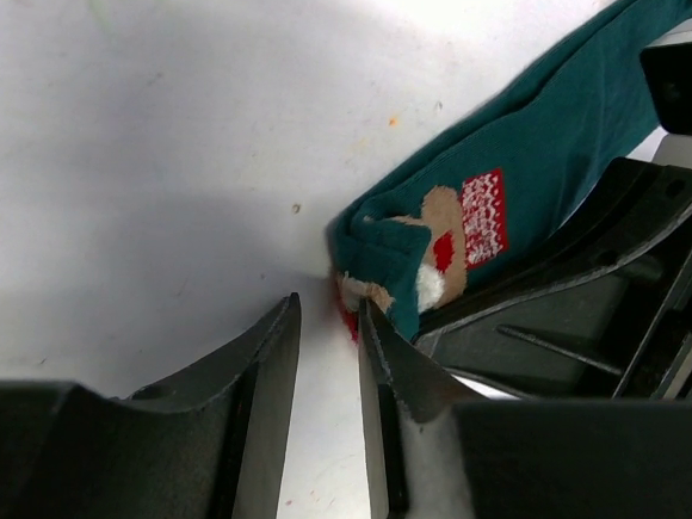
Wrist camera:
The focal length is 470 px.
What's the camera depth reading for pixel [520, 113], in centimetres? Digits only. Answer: 17.8
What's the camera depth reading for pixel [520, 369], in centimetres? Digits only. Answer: 18.6
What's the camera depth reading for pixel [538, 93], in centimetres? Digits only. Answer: 18.5
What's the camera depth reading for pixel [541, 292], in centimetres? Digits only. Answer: 17.3
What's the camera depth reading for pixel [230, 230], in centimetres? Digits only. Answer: 12.8
